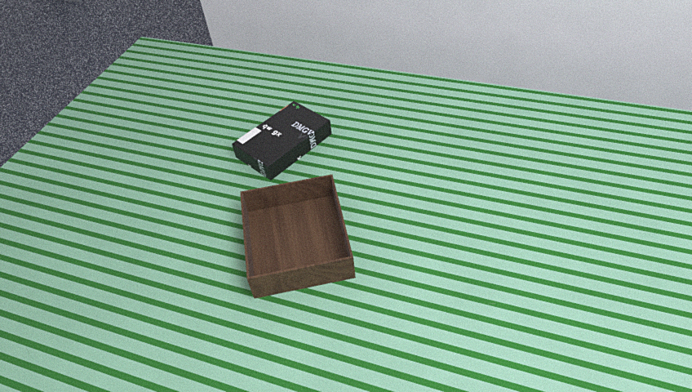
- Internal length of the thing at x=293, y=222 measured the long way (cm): 11 centimetres
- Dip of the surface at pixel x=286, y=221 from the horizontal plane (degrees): 0 deg
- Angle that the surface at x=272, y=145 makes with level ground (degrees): 0 deg
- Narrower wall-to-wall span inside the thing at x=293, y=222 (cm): 10 centimetres
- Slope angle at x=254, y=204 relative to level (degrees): 90 deg
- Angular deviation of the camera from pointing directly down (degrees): 43 deg
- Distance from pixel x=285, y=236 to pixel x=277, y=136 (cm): 14 centimetres
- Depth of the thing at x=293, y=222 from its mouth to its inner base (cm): 3 centimetres
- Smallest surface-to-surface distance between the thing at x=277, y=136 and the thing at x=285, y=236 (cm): 4 centimetres
